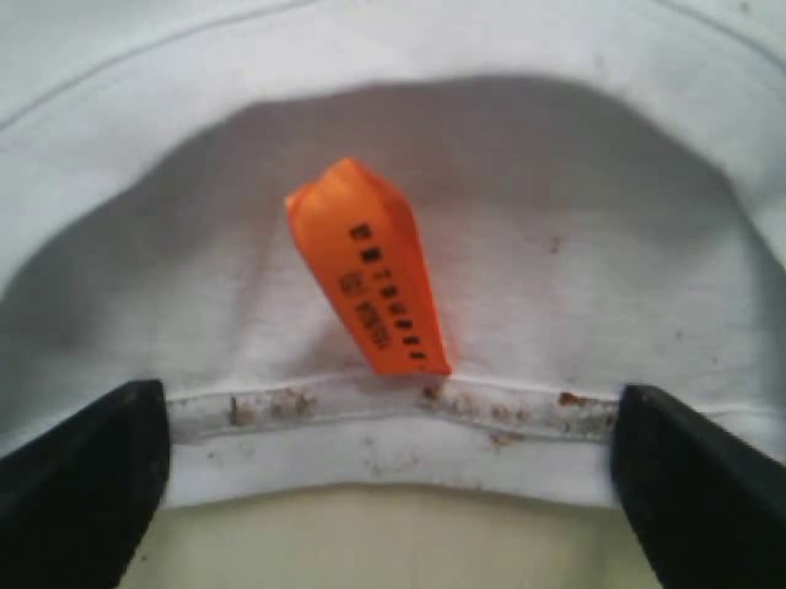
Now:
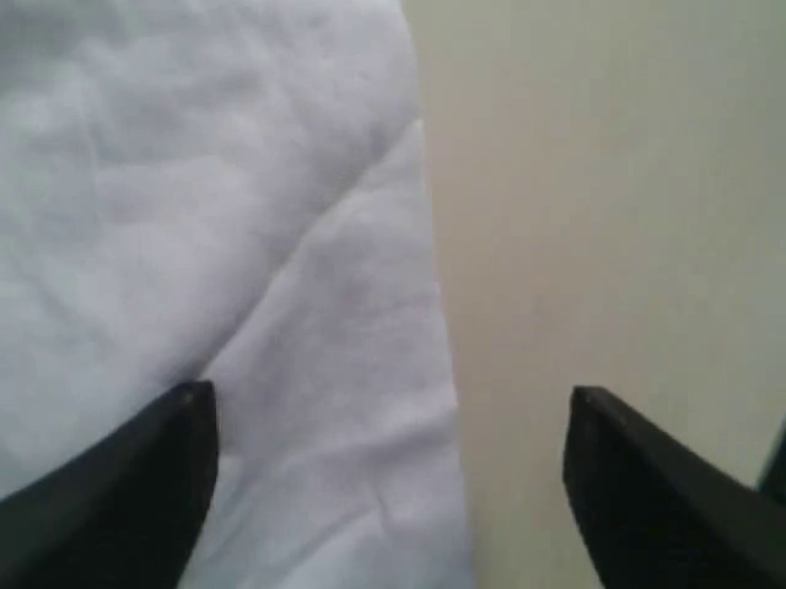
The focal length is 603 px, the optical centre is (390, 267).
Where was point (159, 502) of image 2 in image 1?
on the gripper
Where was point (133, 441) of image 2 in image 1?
on the gripper
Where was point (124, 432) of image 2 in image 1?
on the gripper
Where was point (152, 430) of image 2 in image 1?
on the gripper
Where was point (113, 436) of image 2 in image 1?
on the gripper
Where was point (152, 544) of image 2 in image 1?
on the gripper
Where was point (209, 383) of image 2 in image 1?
on the gripper
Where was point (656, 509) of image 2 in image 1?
on the gripper
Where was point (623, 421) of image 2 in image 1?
on the gripper
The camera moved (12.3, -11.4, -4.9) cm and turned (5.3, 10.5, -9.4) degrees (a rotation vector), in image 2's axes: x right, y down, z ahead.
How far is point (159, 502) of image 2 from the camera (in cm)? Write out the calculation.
Match in image 1: it moves with the camera, so can't triangulate
Depth by eye ≈ 9.3 cm
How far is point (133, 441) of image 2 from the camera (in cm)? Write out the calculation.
Match in image 1: it moves with the camera, so can't triangulate
Depth by eye ≈ 9.1 cm
